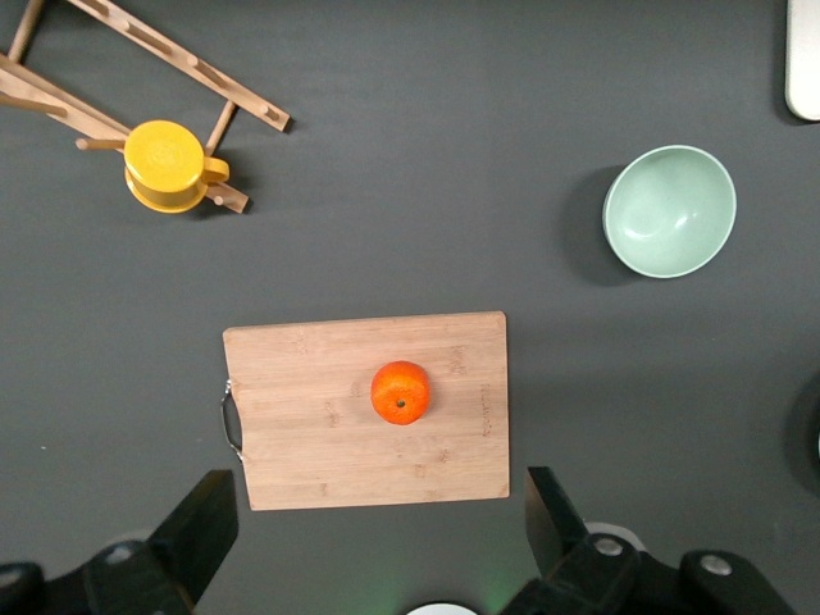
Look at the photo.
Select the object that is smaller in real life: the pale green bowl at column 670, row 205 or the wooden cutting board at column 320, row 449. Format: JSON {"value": "pale green bowl"}
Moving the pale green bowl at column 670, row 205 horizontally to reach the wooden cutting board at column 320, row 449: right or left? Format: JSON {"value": "left"}
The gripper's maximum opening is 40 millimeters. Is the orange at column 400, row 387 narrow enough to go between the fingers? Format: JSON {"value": false}
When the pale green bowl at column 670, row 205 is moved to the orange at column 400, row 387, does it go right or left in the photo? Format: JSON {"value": "left"}
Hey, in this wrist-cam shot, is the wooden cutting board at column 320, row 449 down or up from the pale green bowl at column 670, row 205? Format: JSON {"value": "down"}
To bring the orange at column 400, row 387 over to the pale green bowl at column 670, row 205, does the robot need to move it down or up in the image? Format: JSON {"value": "up"}
